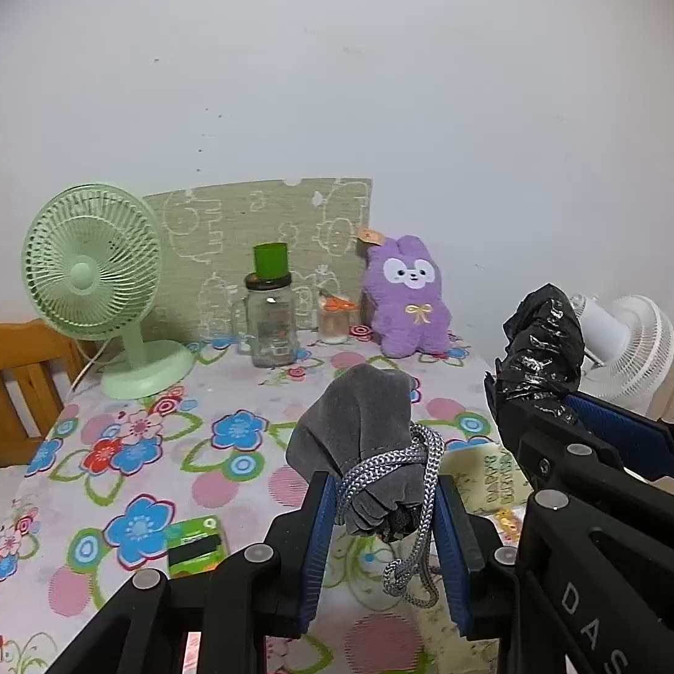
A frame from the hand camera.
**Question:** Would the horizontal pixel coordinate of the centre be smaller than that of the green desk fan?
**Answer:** No.

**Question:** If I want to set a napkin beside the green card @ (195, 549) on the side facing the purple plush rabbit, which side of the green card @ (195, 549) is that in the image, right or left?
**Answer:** Right.

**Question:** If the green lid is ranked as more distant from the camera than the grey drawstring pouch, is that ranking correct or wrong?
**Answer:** Correct.

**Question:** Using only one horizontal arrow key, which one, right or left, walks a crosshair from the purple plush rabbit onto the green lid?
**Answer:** Left.

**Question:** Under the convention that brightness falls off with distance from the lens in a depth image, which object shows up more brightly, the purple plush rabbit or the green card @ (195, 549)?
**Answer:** The green card.

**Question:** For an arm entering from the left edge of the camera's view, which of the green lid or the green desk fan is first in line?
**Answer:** The green desk fan.

